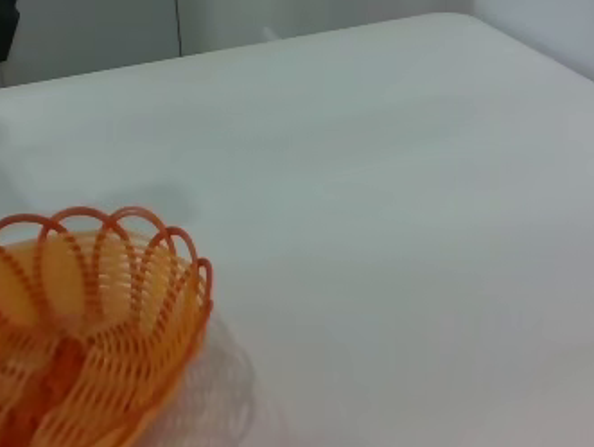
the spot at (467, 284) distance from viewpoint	0.544 m.
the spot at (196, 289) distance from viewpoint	0.459 m.
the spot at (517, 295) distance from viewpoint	0.536 m.
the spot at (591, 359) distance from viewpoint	0.493 m.
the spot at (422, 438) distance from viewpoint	0.448 m.
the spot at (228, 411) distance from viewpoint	0.460 m.
